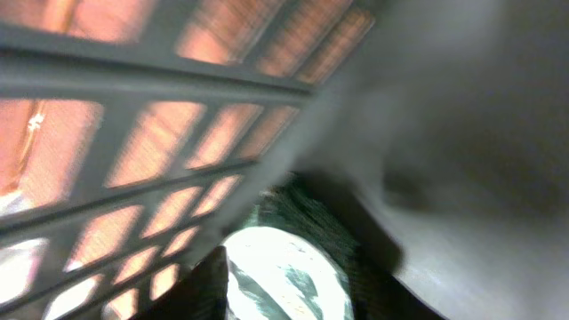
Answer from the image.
Looking at the surface at [224, 218] and the surface at [427, 280], the one further back is the surface at [224, 218].
The distance of the surface at [497, 208] from the surface at [348, 187] is about 54 mm.
Comparing how far the surface at [84, 159] and the surface at [423, 252] are from the camera, the farther is the surface at [423, 252].
Of the two, the surface at [348, 187] and the surface at [448, 116], the one nearest the camera is the surface at [448, 116].
The surface at [497, 208] has a depth from the camera of 103 mm.
As the crow flies, the surface at [224, 218] to the surface at [423, 252] is 96 mm.
